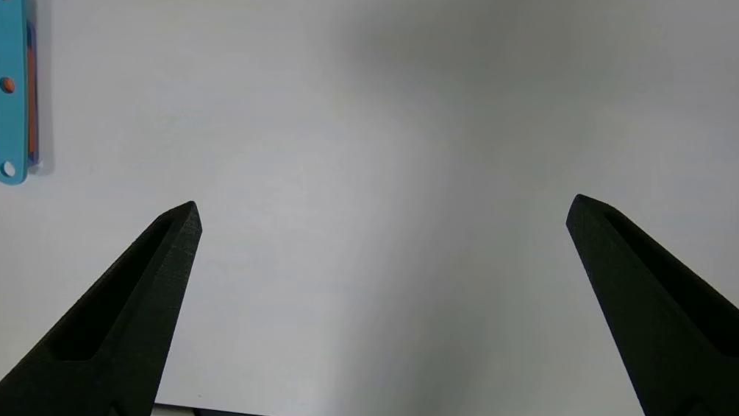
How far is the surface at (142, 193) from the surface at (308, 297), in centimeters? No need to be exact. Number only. 13
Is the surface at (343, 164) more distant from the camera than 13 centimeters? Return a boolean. True
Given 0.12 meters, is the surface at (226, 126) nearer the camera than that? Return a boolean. False
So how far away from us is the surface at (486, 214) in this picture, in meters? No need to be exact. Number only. 0.30
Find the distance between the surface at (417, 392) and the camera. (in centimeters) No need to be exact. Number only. 33
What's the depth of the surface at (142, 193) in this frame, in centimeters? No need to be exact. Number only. 30
